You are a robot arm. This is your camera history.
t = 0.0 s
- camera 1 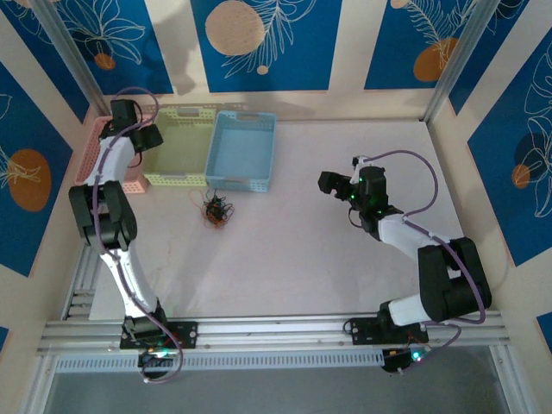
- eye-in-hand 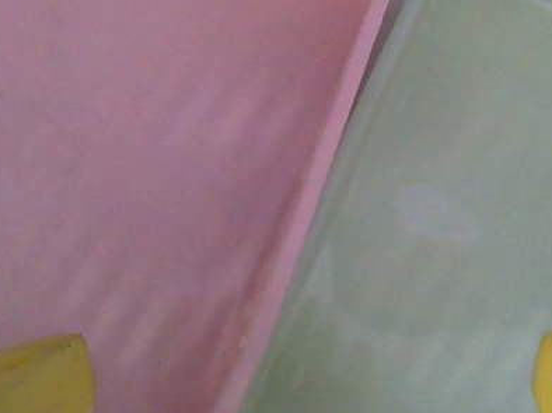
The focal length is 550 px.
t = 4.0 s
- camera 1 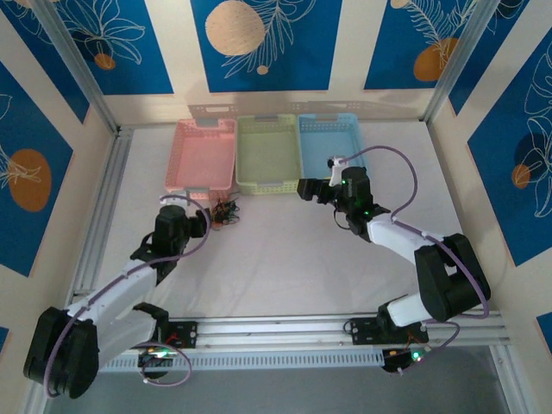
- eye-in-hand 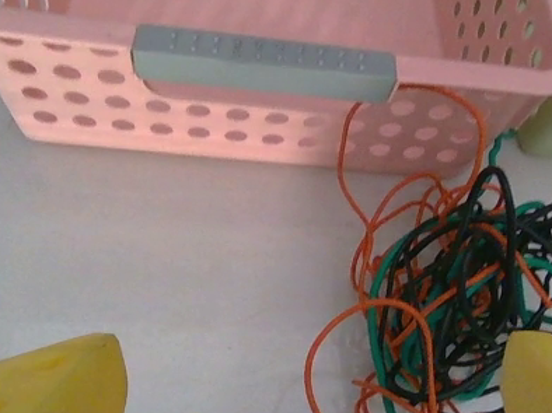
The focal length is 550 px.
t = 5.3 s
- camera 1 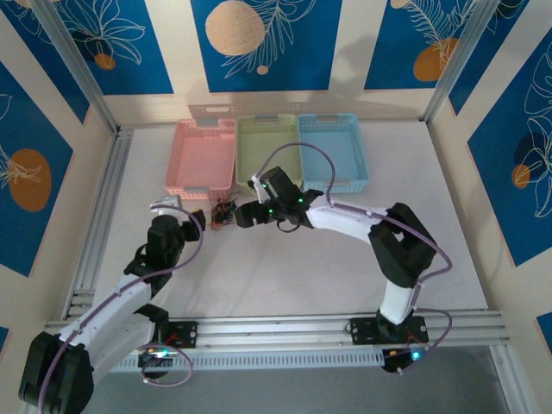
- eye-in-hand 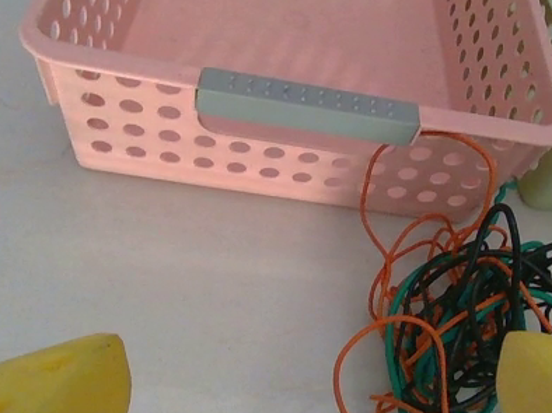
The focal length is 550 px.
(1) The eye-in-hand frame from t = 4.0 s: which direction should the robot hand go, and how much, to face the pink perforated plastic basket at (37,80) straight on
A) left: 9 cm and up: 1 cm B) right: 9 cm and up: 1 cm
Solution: A
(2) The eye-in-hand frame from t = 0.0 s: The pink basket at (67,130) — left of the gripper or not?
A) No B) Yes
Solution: B
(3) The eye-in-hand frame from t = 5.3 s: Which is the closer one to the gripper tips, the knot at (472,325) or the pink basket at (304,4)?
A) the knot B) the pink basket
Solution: A
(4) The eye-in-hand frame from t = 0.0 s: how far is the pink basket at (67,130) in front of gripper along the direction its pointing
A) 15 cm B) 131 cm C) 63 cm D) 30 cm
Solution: A
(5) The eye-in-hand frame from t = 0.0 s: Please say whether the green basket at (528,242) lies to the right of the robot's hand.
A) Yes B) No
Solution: A
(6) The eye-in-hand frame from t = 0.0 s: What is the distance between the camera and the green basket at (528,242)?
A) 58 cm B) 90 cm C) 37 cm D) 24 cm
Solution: D
